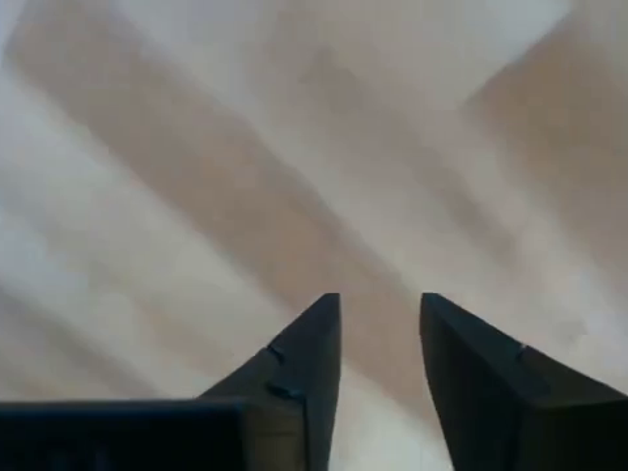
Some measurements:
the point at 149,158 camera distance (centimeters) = 14.0
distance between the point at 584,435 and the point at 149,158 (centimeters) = 13.5
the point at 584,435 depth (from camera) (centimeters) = 4.3
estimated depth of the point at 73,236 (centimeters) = 16.1
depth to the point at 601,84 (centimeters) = 10.7
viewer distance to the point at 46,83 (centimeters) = 13.3
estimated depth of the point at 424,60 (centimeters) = 11.2
